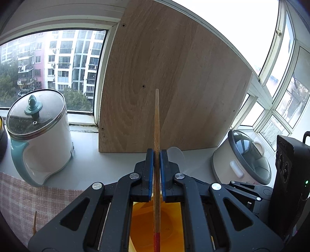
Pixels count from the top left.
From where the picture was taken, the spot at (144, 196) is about 6.6 cm away.
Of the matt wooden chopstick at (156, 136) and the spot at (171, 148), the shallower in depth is the matt wooden chopstick at (156, 136).
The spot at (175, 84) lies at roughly 28.6 cm from the camera.
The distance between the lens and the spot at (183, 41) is 22.8 cm.
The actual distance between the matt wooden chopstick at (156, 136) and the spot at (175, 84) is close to 19.3 cm.
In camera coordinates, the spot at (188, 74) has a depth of 28.2 cm.
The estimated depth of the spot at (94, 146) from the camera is 32.6 cm.
